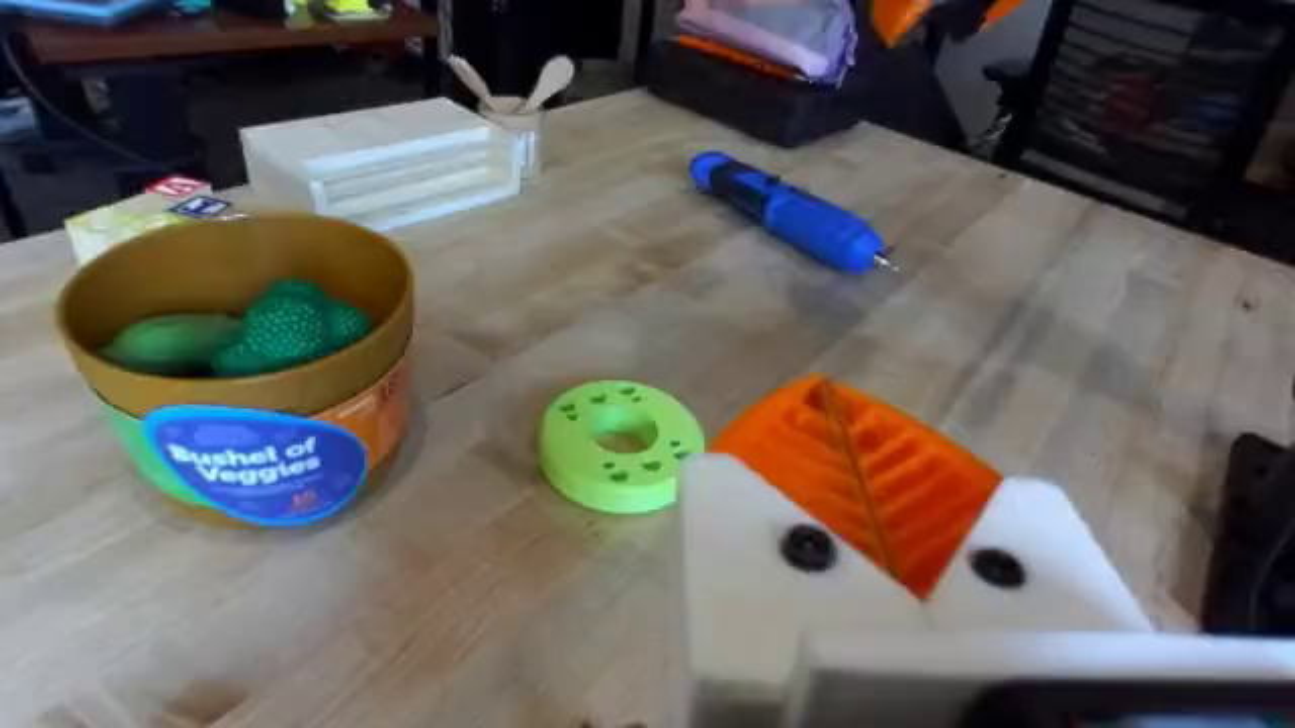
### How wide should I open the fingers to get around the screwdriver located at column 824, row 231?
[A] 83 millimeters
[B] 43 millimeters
B

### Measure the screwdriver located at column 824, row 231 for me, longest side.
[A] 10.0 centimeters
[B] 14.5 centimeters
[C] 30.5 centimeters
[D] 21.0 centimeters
D

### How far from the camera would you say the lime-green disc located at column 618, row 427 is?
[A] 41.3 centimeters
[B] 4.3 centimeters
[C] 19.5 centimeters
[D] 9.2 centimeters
A

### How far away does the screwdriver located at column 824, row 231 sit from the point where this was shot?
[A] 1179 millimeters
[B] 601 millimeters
B

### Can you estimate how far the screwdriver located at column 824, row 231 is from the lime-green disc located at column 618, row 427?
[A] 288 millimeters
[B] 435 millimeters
A

